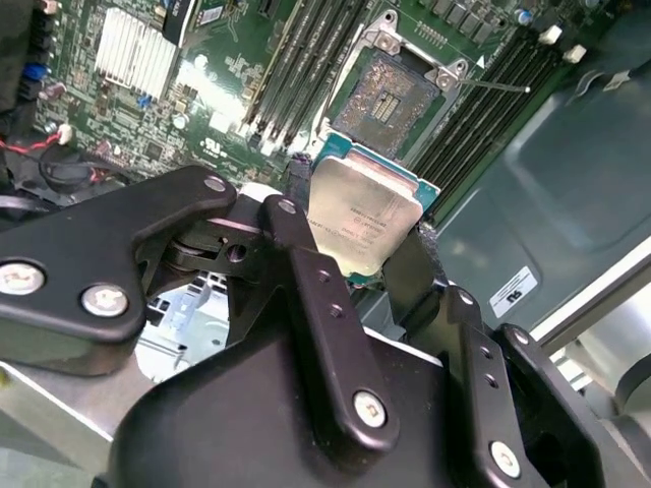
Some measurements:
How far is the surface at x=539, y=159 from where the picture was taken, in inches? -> about 10.1 in
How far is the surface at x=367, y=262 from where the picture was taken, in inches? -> about 6.2 in
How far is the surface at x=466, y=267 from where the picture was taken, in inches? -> about 10.8 in
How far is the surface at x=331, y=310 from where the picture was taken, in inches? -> about 3.1 in
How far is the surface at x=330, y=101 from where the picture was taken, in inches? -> about 10.8 in
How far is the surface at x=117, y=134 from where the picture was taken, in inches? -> about 11.7 in
